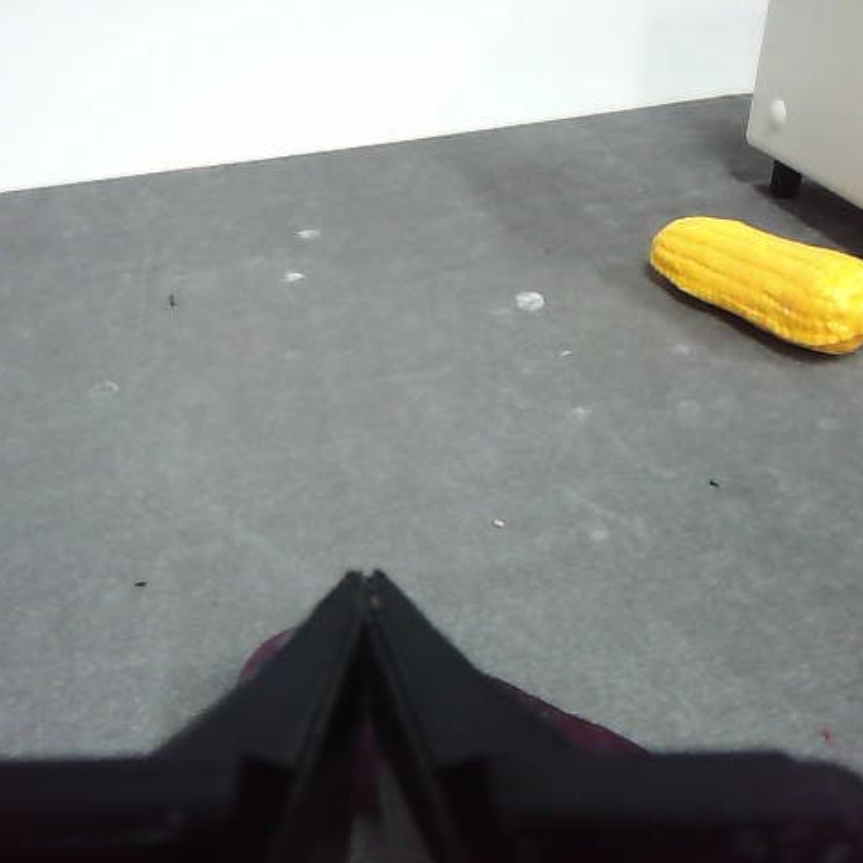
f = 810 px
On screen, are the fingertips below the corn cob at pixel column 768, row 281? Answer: Yes.
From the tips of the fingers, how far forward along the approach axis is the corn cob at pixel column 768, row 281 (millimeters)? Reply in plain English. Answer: The gripper's remaining advance to be level with the corn cob at pixel column 768, row 281 is 277 mm.
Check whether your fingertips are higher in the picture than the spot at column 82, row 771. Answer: Yes.
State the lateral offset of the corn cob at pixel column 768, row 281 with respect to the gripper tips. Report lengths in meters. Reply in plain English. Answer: Seen from the wrist camera, the corn cob at pixel column 768, row 281 is offset from the fingertips by 0.187 m right.
